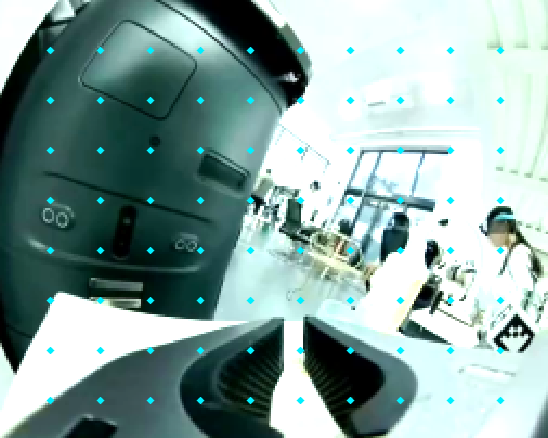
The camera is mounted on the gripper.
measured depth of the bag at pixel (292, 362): 0.218 m
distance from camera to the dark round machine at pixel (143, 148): 0.241 m
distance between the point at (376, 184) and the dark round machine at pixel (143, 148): 6.221 m
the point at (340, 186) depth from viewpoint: 6.123 m
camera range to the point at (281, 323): 0.093 m
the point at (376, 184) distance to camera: 5.237 m
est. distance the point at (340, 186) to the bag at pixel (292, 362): 6.511 m
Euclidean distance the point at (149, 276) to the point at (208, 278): 0.140 m
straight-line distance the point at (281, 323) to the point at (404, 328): 1.072 m
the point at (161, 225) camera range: 0.298 m
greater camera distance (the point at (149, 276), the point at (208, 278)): the point at (208, 278)
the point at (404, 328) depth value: 0.717 m
